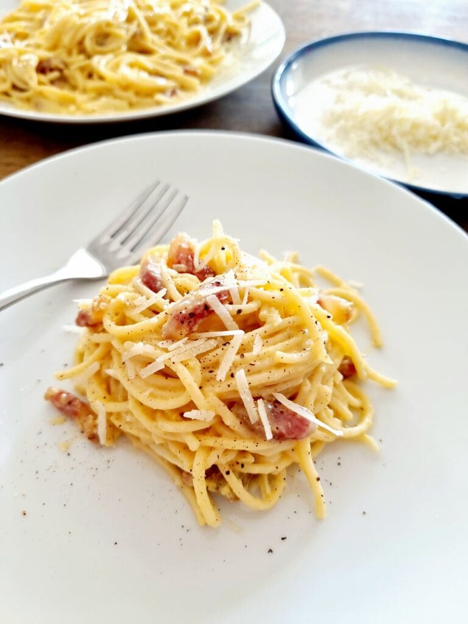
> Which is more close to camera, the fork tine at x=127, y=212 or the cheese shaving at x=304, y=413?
It's the cheese shaving.
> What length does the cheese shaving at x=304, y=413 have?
It's about 1.2 in long.
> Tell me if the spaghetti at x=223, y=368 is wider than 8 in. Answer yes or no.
no
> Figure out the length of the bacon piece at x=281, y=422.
I'd put the bacon piece at x=281, y=422 at 1.2 in.
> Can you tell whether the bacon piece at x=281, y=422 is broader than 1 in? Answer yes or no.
no
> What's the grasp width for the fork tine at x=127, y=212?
About 0.2 in.
